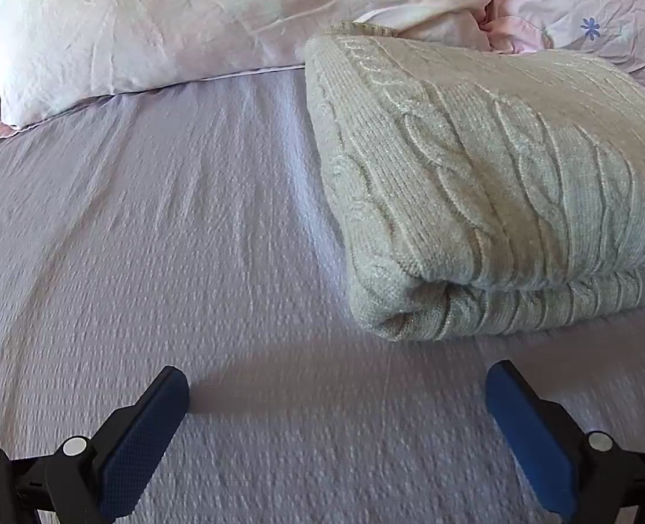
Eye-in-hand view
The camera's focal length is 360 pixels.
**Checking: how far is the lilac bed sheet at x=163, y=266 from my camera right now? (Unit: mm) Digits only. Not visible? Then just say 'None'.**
137

